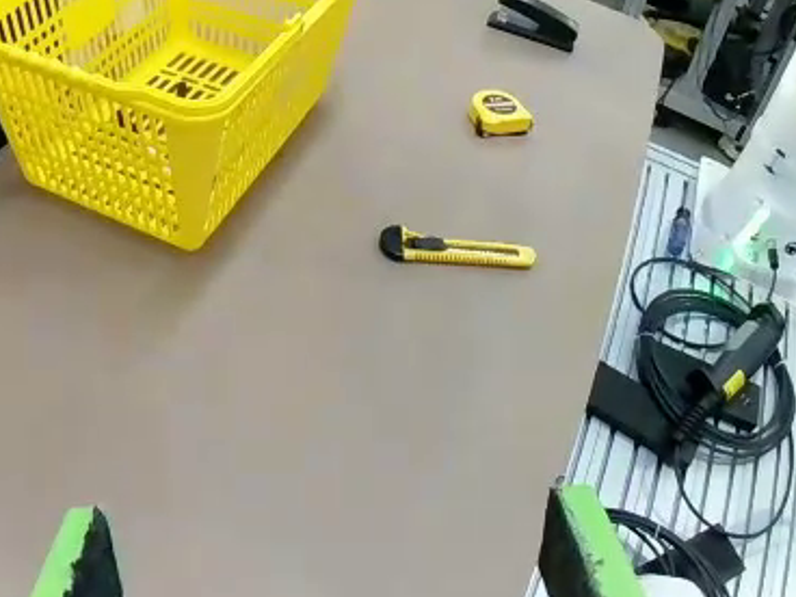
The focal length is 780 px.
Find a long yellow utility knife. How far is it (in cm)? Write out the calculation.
Location: (403, 245)
Endpoints: (379, 242), (534, 253)
Apparent size = sqrt((534 - 379)^2 + (253 - 242)^2) = 155 px
Physical size ≈ 14.6 cm
Depth = focal length * physical size / apparent size = 780 * 14.6 / 155 = 73.5 cm
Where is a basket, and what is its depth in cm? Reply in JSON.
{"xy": [154, 55], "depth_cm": 83.5}
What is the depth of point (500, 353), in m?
0.634
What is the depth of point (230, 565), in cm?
49.8
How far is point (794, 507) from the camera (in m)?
0.707
